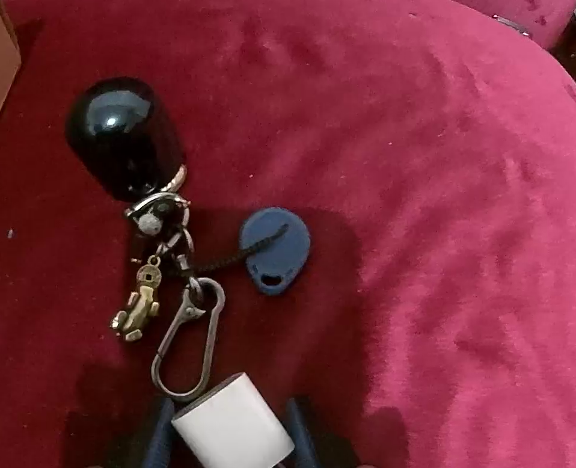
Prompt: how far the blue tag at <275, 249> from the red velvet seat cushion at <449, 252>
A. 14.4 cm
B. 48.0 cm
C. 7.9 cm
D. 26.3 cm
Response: C.

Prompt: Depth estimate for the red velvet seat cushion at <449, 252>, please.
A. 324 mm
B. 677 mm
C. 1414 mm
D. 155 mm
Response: D.

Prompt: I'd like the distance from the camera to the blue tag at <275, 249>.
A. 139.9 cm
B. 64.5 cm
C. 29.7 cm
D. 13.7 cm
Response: D.

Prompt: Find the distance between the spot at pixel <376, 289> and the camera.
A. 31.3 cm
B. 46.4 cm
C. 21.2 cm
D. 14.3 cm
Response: D.

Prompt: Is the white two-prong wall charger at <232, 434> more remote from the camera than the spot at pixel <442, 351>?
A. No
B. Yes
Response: A.

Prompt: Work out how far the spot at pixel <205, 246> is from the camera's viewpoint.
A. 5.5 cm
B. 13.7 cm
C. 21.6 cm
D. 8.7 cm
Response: B.

